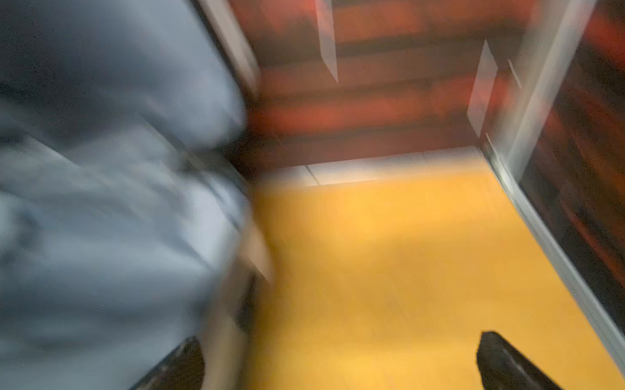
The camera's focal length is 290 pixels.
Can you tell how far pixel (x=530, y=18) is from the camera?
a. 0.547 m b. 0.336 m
b
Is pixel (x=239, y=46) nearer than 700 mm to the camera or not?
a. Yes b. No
a
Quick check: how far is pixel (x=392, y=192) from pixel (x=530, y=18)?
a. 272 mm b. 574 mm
a
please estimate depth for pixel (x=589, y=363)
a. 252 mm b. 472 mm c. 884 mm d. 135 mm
a
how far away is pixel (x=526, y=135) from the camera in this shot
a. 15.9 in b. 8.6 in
a
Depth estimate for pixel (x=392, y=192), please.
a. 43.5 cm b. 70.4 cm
a
